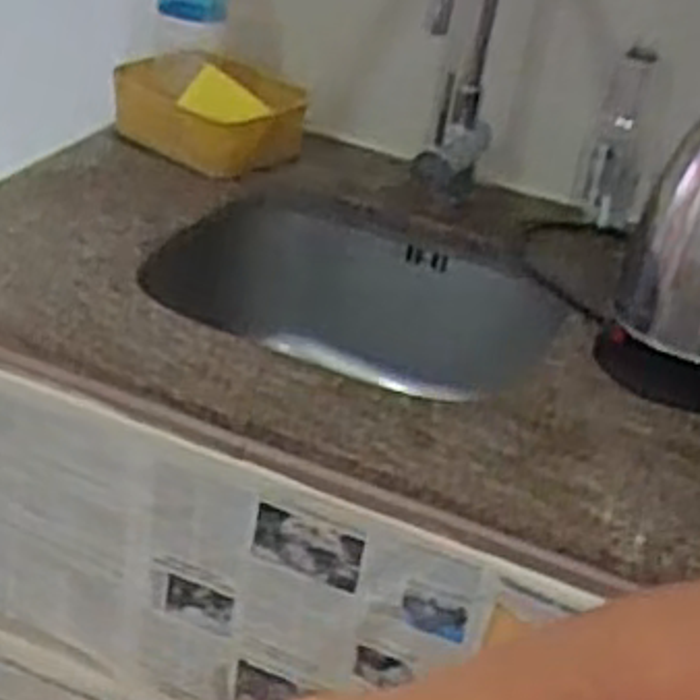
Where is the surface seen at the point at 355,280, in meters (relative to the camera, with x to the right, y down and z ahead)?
(0.006, -0.080, 1.498)

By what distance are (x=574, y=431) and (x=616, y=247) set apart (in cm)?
45.9

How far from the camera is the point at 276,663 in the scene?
114.9 cm

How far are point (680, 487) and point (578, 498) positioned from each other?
92 millimetres

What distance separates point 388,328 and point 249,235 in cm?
19.8

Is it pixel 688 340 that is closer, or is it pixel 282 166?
pixel 688 340

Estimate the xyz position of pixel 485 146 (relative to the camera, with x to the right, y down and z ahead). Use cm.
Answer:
(16.2, -24.4, 157.5)

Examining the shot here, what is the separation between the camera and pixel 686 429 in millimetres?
1130

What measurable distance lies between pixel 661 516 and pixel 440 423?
0.188 metres

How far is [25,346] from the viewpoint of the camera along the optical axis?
3.631ft

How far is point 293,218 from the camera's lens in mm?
1477

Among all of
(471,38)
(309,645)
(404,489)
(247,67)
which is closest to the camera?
(404,489)

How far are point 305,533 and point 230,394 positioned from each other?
0.438 ft

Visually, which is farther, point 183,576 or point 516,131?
point 516,131

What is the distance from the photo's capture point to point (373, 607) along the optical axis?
1.078 meters

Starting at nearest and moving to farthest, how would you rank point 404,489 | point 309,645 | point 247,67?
point 404,489 < point 309,645 < point 247,67

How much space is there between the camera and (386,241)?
148.1 centimetres

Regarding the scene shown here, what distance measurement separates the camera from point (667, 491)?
1.038 meters

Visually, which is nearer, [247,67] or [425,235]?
[425,235]

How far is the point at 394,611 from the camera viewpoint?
3.516 feet

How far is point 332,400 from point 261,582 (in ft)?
0.601

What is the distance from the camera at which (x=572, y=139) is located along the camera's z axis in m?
1.625

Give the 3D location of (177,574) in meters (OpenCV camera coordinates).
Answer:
(-0.155, 0.202, 1.146)
